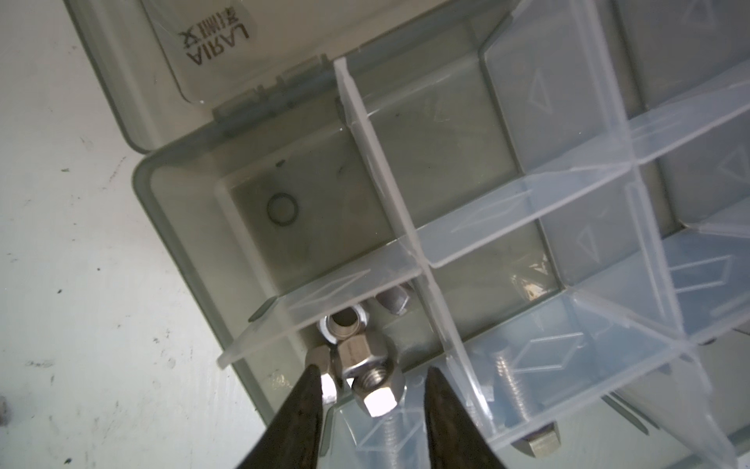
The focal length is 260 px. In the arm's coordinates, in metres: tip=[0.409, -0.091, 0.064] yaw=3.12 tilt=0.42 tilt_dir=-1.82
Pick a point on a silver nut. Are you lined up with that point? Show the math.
Silver nut: at (379, 386)
Where the gripper would land: (369, 345)
Gap right in the image ≈ 0.004 m
Gap up in the image ≈ -0.017 m
Image right, in the arm's axes = (cos(yaw), sin(yaw)) = (cos(3.12), sin(3.12)) = (-1.000, 0.022)
Image up, in the arm's axes = (-sin(yaw), cos(yaw)) = (-0.022, -1.000)
Move = gap right × image right + gap up × image up = 0.004 × (-1.000, 0.022) + (-0.017) × (-0.022, -1.000) = (-0.004, 0.017) m
New position = tip + move = (0.409, -0.091) + (-0.004, 0.017) = (0.405, -0.074) m
Length of the move = √((-0.004)² + 0.017²) = 0.017 m
Lined up (within 0.02 m)? 0.017 < 0.02, so yes
